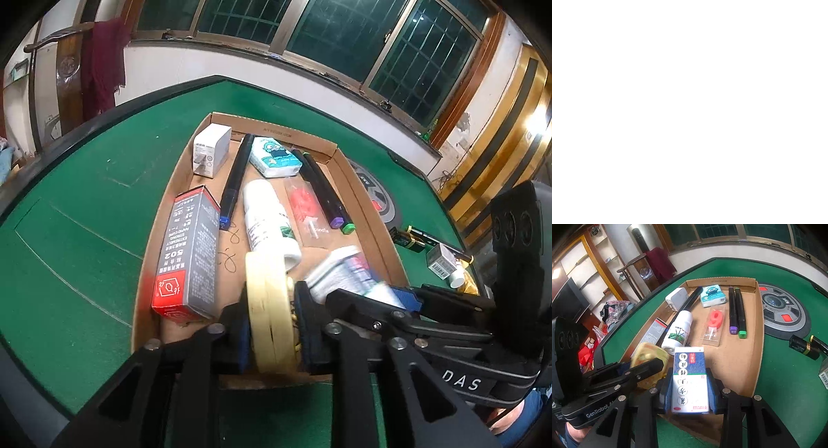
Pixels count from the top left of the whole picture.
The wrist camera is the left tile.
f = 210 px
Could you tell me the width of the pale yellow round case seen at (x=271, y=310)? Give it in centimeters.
roughly 1.8 centimetres
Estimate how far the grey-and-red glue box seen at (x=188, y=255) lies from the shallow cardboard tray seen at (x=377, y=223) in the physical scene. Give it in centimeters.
That's roughly 19.4 centimetres.
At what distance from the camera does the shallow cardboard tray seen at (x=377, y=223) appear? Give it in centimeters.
Roughly 21.7 centimetres.
